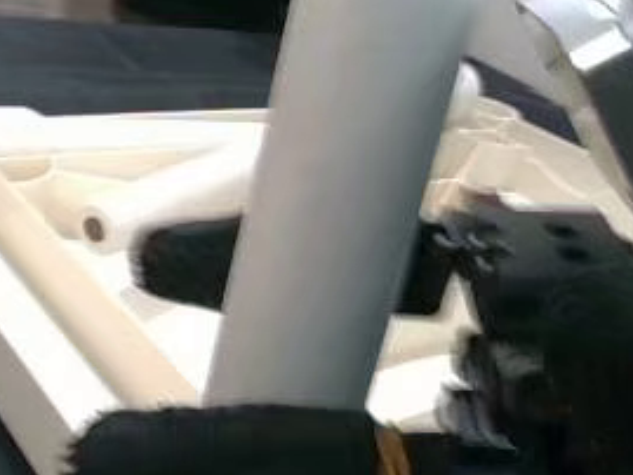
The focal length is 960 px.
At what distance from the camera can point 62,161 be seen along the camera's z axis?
0.446m

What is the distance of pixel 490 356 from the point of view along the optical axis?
20.6 centimetres

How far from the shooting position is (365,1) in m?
0.175

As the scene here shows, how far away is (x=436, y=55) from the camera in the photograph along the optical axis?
0.179m

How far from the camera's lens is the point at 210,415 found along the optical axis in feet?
0.602

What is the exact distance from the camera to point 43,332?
1.186 feet

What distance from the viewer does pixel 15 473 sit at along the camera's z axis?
310 mm

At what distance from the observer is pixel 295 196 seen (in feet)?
0.611

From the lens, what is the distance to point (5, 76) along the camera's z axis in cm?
63.2
